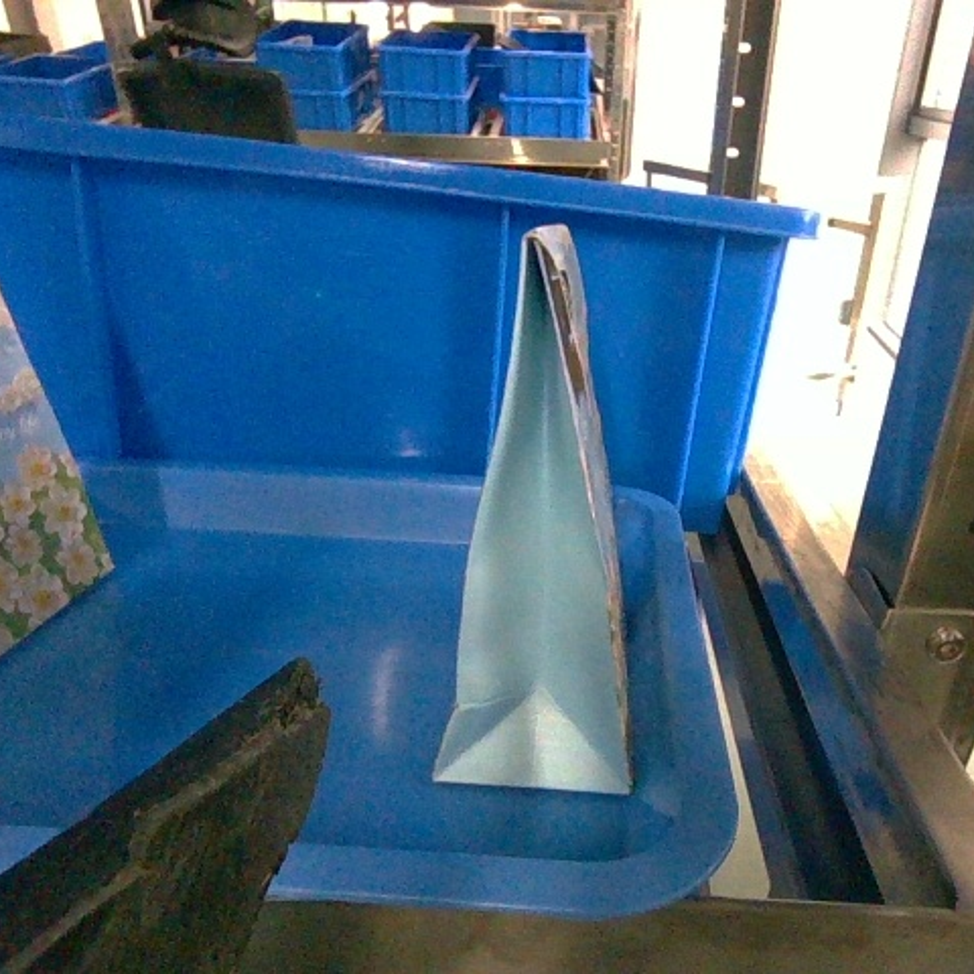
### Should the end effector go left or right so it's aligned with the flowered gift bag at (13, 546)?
Left, that's it.

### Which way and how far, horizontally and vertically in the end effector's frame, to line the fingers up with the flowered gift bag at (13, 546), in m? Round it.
Move the gripper 0.22m left and 0.09m down.

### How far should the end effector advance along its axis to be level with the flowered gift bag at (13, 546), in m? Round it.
I'd say 0.17m.

